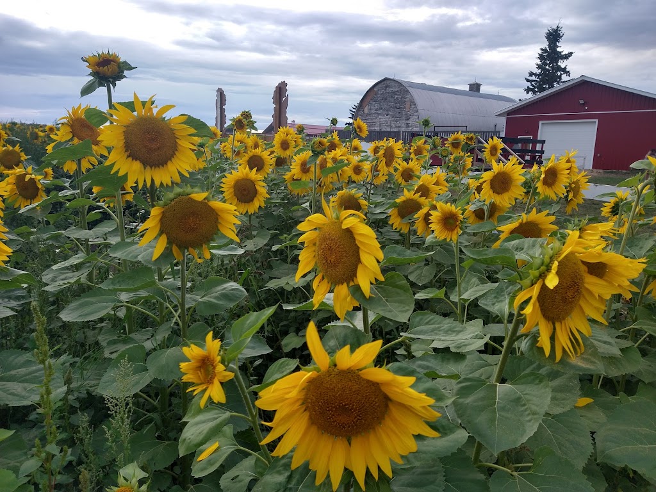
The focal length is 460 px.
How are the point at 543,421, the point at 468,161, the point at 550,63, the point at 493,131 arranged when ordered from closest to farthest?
1. the point at 543,421
2. the point at 468,161
3. the point at 493,131
4. the point at 550,63

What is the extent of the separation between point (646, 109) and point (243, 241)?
840 inches

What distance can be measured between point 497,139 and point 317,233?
16.8 ft

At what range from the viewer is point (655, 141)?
19.2 metres

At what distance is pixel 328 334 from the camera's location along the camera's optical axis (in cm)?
120

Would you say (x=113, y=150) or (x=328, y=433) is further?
(x=113, y=150)

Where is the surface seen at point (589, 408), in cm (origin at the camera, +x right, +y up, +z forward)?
(90, -56, 159)

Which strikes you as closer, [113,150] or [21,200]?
[113,150]

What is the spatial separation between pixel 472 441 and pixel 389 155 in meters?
4.04

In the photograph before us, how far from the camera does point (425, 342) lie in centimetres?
172

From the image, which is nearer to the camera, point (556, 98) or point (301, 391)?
point (301, 391)

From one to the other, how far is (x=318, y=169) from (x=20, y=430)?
313 centimetres

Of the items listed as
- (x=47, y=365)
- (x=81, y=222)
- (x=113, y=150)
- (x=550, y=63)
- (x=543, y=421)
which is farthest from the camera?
(x=550, y=63)

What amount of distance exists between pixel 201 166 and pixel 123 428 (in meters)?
1.48

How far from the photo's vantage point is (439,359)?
1342 millimetres

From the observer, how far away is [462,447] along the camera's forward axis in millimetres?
1465

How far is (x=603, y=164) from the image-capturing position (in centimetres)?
2048

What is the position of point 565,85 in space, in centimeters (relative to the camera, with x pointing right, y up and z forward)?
(1098, 741, 2125)

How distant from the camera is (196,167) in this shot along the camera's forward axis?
2340 mm

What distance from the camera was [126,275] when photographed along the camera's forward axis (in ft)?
5.73

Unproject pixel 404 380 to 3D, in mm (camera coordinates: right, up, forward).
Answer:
(144, -254, 869)

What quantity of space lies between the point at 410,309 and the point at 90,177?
5.12 feet

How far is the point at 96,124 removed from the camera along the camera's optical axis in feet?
6.97
